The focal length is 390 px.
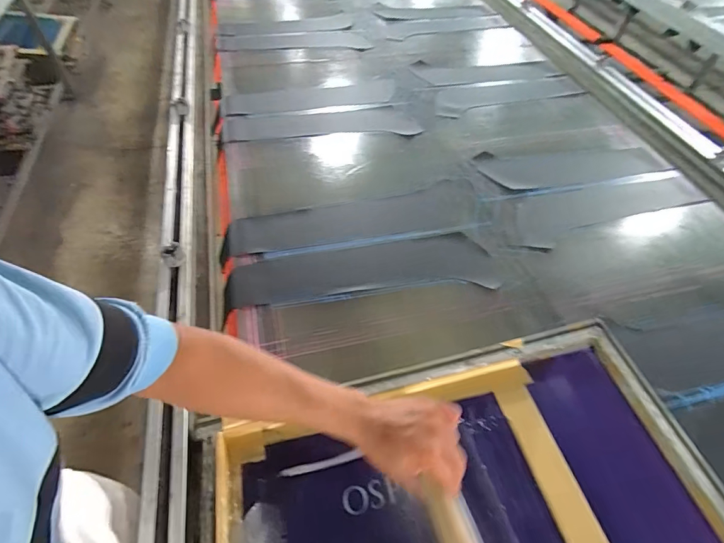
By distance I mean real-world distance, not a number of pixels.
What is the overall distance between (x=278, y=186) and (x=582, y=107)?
36.92 inches

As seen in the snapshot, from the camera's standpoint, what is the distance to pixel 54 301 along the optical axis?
10.52 inches

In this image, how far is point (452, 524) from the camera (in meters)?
0.375

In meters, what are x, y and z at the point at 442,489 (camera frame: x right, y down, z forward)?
(0.081, 0.220, 0.389)

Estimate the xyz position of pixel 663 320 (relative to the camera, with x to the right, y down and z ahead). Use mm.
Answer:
(547, 88, 698)

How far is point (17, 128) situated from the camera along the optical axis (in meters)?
1.917

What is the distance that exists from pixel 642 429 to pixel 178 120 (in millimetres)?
1135

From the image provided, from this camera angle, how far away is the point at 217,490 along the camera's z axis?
0.488m

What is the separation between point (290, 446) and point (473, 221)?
590mm

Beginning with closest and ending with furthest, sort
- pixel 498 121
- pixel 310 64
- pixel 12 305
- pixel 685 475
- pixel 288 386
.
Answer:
pixel 12 305 → pixel 288 386 → pixel 685 475 → pixel 498 121 → pixel 310 64

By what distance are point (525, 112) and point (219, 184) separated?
898 millimetres

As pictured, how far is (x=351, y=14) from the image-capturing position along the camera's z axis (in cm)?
150.8

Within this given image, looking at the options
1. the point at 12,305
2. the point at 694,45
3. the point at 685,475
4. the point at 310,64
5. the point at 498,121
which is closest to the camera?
the point at 12,305

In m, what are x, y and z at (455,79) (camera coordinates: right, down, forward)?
(0.298, -0.613, 1.230)

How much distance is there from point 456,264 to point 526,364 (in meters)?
0.241

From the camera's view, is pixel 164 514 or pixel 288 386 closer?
pixel 288 386

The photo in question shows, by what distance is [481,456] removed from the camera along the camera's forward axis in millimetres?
510

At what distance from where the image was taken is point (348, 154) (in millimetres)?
973

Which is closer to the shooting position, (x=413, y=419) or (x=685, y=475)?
(x=413, y=419)

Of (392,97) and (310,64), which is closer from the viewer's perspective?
(392,97)

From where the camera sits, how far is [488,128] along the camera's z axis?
1.093 meters

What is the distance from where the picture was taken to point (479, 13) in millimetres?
1549

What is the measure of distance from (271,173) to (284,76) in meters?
0.507
